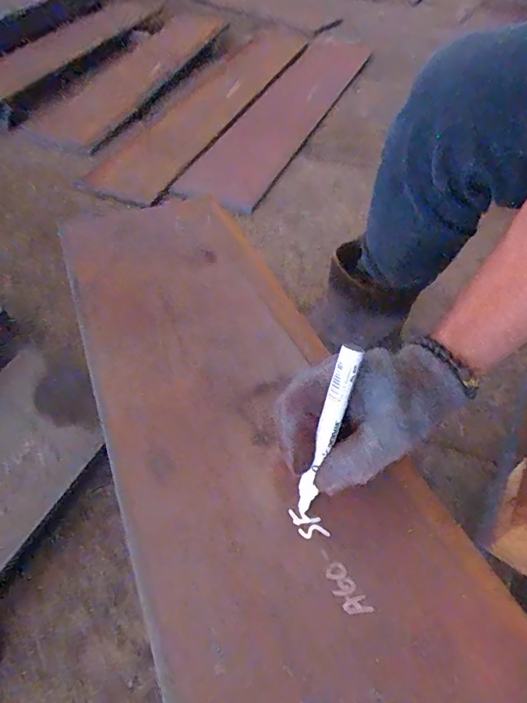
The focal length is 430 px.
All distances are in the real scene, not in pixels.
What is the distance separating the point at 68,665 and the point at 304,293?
0.69 meters

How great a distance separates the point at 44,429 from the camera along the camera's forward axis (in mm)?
637

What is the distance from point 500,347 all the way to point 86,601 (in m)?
0.55

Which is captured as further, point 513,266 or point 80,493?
point 80,493

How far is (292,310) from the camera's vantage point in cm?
87.4

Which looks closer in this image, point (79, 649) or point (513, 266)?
point (513, 266)

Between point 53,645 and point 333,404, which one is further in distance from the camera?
point 53,645

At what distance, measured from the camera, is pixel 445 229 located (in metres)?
0.51

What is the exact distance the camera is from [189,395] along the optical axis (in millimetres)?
415

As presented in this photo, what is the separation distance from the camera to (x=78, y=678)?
499 millimetres

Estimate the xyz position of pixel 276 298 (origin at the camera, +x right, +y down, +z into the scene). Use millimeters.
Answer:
(26, -107, 877)

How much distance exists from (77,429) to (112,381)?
0.28m

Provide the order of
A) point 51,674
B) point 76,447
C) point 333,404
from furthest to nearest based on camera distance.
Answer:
1. point 76,447
2. point 51,674
3. point 333,404

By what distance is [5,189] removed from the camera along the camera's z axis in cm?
62.8

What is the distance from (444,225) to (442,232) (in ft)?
0.04

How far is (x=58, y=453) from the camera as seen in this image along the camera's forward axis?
62.6 centimetres

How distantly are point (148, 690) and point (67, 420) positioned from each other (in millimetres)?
366

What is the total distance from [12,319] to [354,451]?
62.8 cm

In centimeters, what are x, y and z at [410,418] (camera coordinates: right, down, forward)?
(10.0, 4.6, 29.6)

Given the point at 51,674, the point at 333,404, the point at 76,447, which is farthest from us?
the point at 76,447

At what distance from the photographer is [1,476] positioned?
585mm

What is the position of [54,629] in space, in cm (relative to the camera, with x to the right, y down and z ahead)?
(-24.8, 32.9, 51.3)

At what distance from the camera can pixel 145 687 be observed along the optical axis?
1.654 ft
